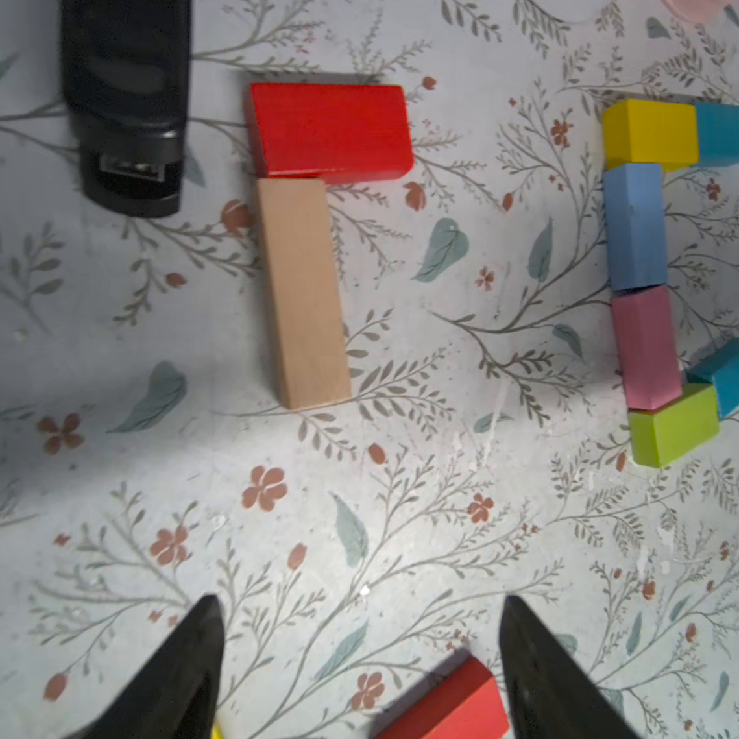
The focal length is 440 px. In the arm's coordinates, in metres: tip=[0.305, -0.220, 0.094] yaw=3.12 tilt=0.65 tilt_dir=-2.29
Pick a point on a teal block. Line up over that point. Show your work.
Teal block: at (734, 370)
Where the gripper would land: (269, 518)
Error right in the image ≈ 0.285 m
Error up in the image ≈ 0.054 m
Image right, in the arm's axes = (cos(yaw), sin(yaw)) = (cos(3.12), sin(3.12)) = (-1.000, 0.022)
Image up, in the arm's axes = (-sin(yaw), cos(yaw)) = (-0.022, -1.000)
Move = error right × image right + error up × image up = 0.285 × (-1.000, 0.022) + 0.054 × (-0.022, -1.000) = (-0.286, -0.048) m
Target = tip + move = (0.305, -0.220) + (-0.286, -0.048) = (0.019, -0.268) m
Length of the move = √((-0.286)² + (-0.048)²) = 0.290 m
Lined up to begin with (within 0.02 m)? 0.290 ≥ 0.02, so no
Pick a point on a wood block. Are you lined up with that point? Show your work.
Wood block: at (314, 378)
Where the gripper would land: (269, 518)
Error right in the image ≈ 0.012 m
Error up in the image ≈ 0.049 m
Image right, in the arm's axes = (cos(yaw), sin(yaw)) = (cos(3.12), sin(3.12)) = (-1.000, 0.022)
Image up, in the arm's axes = (-sin(yaw), cos(yaw)) = (-0.022, -1.000)
Move = error right × image right + error up × image up = 0.012 × (-1.000, 0.022) + 0.049 × (-0.022, -1.000) = (-0.013, -0.049) m
Target = tip + move = (0.305, -0.220) + (-0.013, -0.049) = (0.292, -0.269) m
Length of the move = √((-0.013)² + (-0.049)²) = 0.051 m
Lined up (within 0.02 m)? 0.051 ≥ 0.02, so no
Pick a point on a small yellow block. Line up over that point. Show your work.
Small yellow block: at (647, 130)
Where the gripper would land: (269, 518)
Error right in the image ≈ 0.194 m
Error up in the image ≈ 0.171 m
Image right, in the arm's axes = (cos(yaw), sin(yaw)) = (cos(3.12), sin(3.12)) = (-1.000, 0.022)
Image up, in the arm's axes = (-sin(yaw), cos(yaw)) = (-0.022, -1.000)
Move = error right × image right + error up × image up = 0.194 × (-1.000, 0.022) + 0.171 × (-0.022, -1.000) = (-0.198, -0.167) m
Target = tip + move = (0.305, -0.220) + (-0.198, -0.167) = (0.107, -0.387) m
Length of the move = √((-0.198)² + (-0.167)²) = 0.259 m
Lined up to begin with (within 0.02 m)? 0.259 ≥ 0.02, so no
